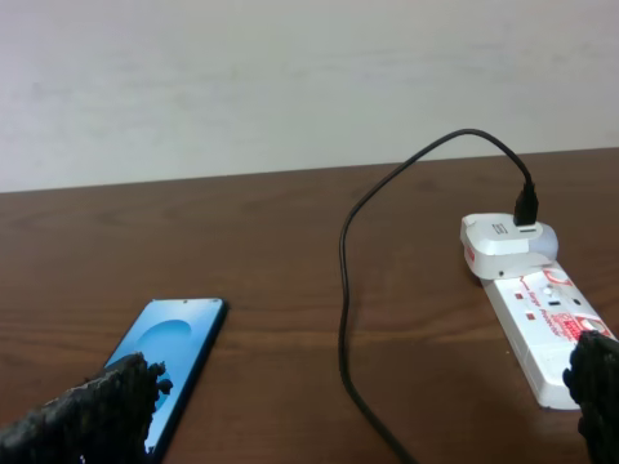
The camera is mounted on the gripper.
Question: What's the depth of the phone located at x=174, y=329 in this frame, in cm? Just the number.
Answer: 34.1

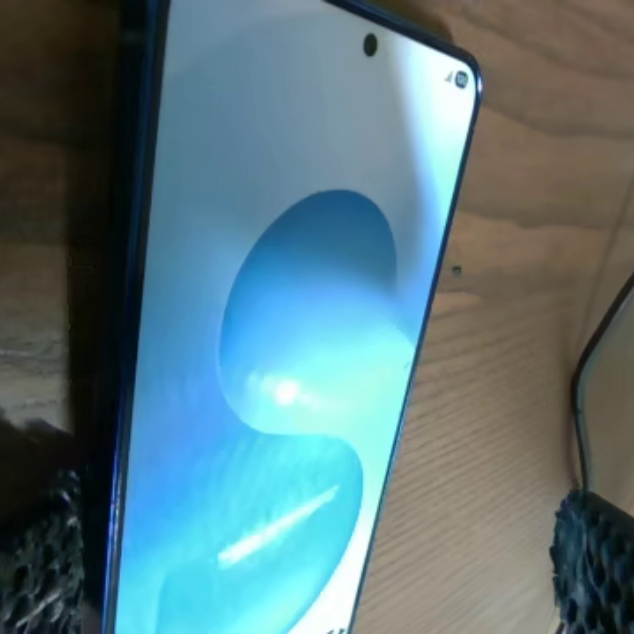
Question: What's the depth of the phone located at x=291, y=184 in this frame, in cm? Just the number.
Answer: 8.9

